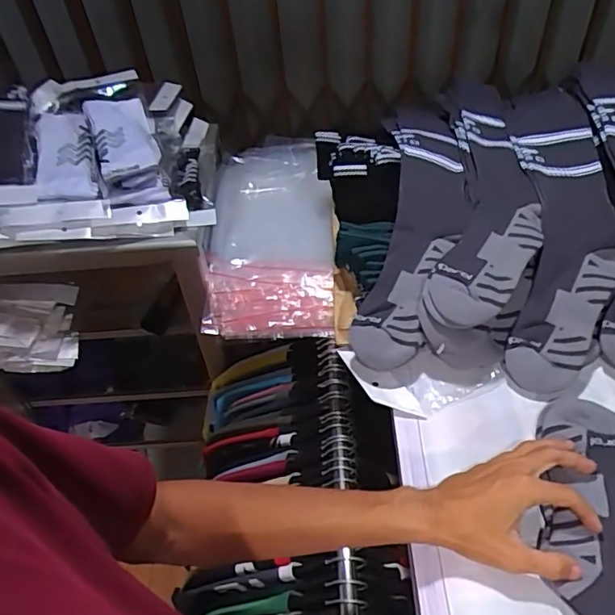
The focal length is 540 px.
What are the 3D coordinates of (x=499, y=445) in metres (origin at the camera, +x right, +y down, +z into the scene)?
(0.200, 0.144, 0.563)

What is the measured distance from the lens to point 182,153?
936mm

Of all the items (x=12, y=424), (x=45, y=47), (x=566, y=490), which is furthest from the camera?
(x=45, y=47)

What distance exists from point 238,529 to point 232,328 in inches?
16.79

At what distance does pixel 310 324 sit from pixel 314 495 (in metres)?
0.377

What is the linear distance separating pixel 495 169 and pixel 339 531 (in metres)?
0.465

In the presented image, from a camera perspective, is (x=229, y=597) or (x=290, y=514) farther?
(x=229, y=597)

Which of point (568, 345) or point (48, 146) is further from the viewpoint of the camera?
point (48, 146)

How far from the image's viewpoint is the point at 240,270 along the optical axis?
0.887 m

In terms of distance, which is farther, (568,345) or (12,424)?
(568,345)

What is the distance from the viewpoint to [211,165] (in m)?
1.009

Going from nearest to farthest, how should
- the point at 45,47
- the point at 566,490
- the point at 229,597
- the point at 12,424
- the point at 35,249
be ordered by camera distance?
the point at 12,424 < the point at 566,490 < the point at 229,597 < the point at 35,249 < the point at 45,47

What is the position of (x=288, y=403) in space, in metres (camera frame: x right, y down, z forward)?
(-0.032, 0.160, 0.901)

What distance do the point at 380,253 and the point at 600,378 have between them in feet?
0.942

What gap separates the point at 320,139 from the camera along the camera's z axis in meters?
0.851

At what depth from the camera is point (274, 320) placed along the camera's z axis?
84.0 centimetres

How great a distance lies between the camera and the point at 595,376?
61.2 centimetres

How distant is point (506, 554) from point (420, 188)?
40.9 cm

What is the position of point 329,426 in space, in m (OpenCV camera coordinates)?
(0.030, 0.162, 0.734)

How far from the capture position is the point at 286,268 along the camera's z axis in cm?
87.6

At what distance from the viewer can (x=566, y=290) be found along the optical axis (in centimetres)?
60.1

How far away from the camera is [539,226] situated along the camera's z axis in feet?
2.045

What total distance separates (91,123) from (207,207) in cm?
22.8
